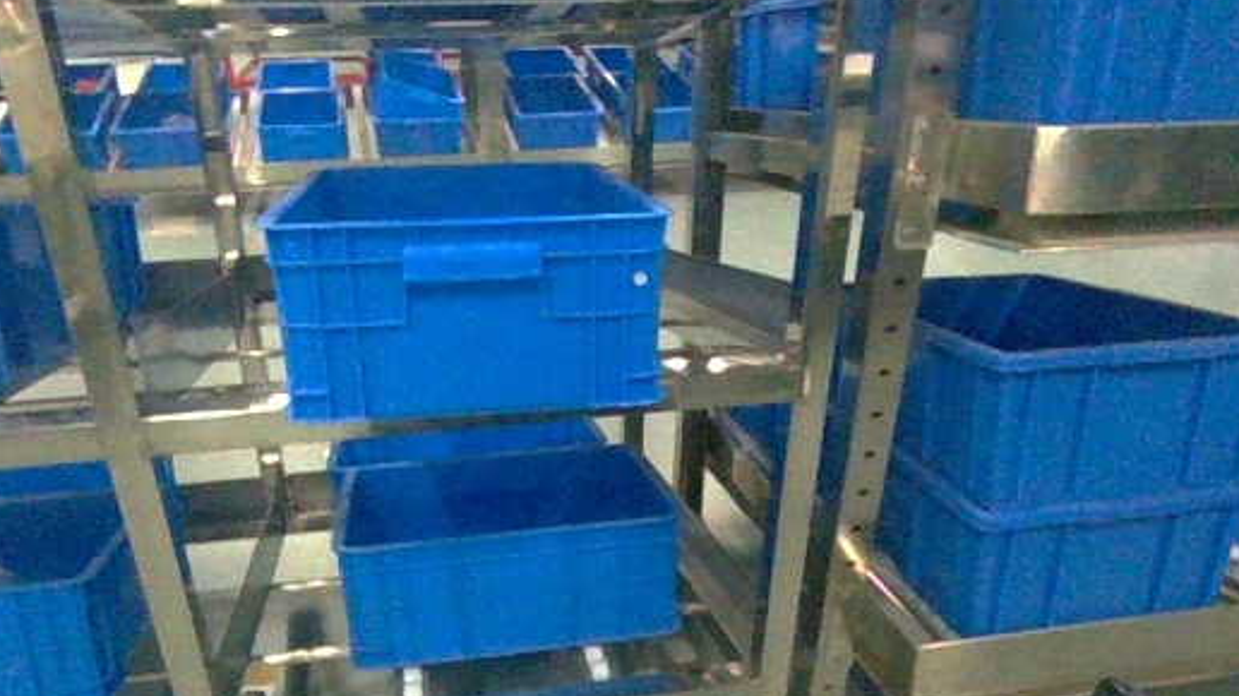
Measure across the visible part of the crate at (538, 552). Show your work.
Actual size: about 40.3 cm
Edges: (342, 572), (679, 538)
Apparent size = sqrt((679 - 342)^2 + (572 - 538)^2) = 339 px
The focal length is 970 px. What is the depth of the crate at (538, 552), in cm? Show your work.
Depth = focal length * actual size / apparent size = 970 * 40.3 / 339 = 115.3 cm
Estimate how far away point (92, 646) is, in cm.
110.3
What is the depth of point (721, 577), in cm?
143.5
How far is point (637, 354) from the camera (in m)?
0.813
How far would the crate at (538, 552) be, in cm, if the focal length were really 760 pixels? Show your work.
Depth = focal length * actual size / apparent size = 760 * 40.3 / 339 = 90.3 cm
